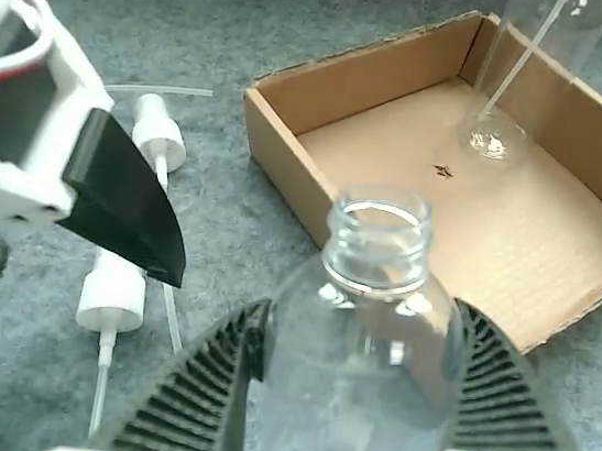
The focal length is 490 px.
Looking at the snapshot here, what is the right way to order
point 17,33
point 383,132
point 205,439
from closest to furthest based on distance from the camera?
point 205,439 → point 17,33 → point 383,132

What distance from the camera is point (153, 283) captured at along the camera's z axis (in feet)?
0.70

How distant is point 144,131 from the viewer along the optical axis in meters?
0.24

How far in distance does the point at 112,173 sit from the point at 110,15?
0.792ft

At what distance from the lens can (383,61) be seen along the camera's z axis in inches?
10.36

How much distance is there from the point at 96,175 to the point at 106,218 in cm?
1.2

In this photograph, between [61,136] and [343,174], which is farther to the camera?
[343,174]

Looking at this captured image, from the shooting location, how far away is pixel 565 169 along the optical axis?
26.4cm

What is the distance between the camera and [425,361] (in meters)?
0.10

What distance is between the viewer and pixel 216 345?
10.6cm

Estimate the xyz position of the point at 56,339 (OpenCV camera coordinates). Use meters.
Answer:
(-0.093, 0.044, 0.198)

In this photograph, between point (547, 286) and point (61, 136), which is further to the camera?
point (547, 286)

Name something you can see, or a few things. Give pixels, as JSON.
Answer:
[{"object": "clear bottle", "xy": [374, 284]}]

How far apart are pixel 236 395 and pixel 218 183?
164mm

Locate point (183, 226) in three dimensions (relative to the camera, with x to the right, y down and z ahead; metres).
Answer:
(-0.054, 0.000, 0.233)

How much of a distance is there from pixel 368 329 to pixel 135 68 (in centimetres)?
25.1

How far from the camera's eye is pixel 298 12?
341 mm

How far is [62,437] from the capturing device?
177 millimetres
